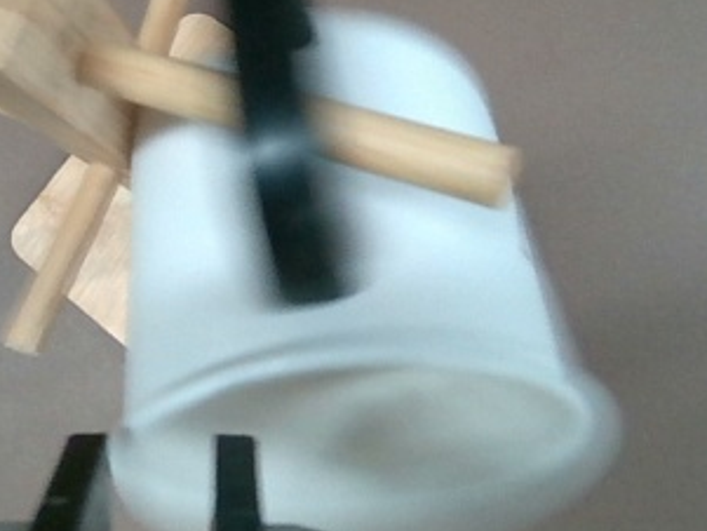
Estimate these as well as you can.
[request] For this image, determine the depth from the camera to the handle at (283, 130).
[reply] approximately 0.144 meters
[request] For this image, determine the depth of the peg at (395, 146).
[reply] approximately 0.142 meters
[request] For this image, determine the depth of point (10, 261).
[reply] approximately 0.458 meters
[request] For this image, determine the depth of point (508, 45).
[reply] approximately 0.474 meters
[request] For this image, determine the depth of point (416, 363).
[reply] approximately 0.168 meters
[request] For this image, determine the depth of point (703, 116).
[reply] approximately 0.474 meters
